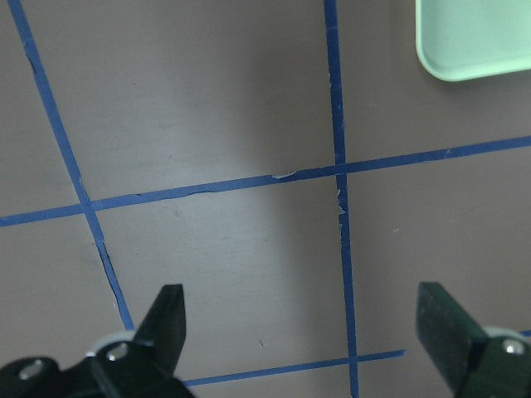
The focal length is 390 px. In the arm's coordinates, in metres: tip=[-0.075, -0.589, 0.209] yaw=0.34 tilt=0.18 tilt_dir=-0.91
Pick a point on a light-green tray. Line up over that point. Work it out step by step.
Light-green tray: pixel (469, 39)
Where the gripper would land: (276, 156)
Gap right in the image ≈ 0.162 m
Gap up in the image ≈ 0.094 m
Image right, in the arm's axes = (cos(yaw), sin(yaw)) = (cos(0.34), sin(0.34)) = (0.943, 0.333)
Image up, in the arm's axes = (-sin(yaw), cos(yaw)) = (-0.333, 0.943)
Move = gap right × image right + gap up × image up = 0.162 × (0.943, 0.333) + 0.094 × (-0.333, 0.943) = (0.121, 0.143) m
Goal = tip + move = (-0.075, -0.589) + (0.121, 0.143) = (0.046, -0.446) m
Length of the move = √(0.121² + 0.143²) = 0.187 m
Lined up to begin with (within 0.02 m)? 0.187 ≥ 0.02, so no
